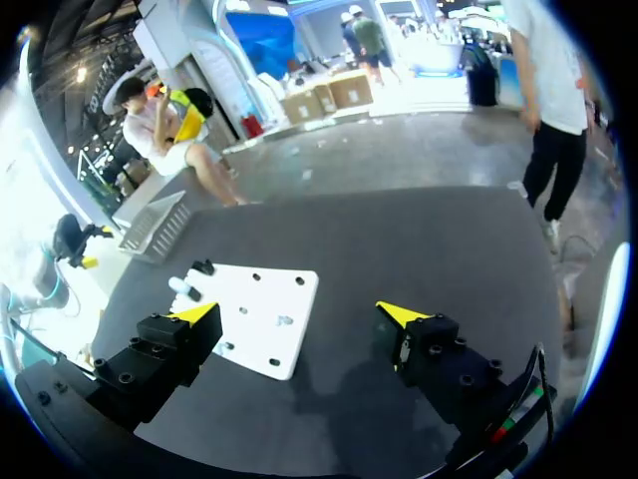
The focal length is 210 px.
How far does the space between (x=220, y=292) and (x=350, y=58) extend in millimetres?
3894

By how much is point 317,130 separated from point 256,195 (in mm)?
1343

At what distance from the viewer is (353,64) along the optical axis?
8.708 feet

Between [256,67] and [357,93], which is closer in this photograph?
[357,93]

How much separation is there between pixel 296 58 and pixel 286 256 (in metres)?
4.069

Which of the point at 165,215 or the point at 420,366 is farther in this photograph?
the point at 165,215

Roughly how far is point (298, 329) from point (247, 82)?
11.639 feet

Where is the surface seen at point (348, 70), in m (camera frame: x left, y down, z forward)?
(-0.718, -2.784, 2.783)

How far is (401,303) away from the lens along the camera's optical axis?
22.8cm

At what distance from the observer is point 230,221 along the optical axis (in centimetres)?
49.2

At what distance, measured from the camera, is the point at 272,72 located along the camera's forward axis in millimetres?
2866

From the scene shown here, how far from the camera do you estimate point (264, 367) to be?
229 millimetres

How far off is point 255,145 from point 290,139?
745 mm

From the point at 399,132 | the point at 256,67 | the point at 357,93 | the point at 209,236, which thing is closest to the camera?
the point at 209,236

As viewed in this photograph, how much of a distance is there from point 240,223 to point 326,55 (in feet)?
13.317

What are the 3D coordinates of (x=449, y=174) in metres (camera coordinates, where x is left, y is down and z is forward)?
(-1.048, -0.431, 1.254)

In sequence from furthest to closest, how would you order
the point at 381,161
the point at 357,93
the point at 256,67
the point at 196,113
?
the point at 256,67, the point at 357,93, the point at 381,161, the point at 196,113

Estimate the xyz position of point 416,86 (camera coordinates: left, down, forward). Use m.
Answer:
(-1.750, -2.338, 2.429)

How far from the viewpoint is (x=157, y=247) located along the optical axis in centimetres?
48.0

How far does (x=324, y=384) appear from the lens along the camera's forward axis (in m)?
0.197

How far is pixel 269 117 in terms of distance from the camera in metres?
3.090

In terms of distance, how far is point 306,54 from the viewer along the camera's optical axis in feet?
9.367

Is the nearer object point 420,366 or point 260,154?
point 420,366
